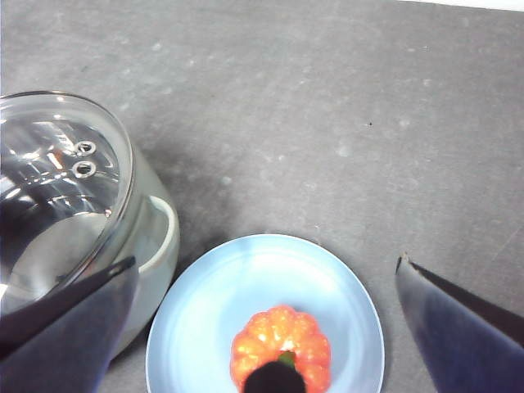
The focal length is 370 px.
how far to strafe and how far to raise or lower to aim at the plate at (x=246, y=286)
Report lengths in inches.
left: 0.8 inches / down: 5.6 inches
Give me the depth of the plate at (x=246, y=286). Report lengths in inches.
14.2 inches
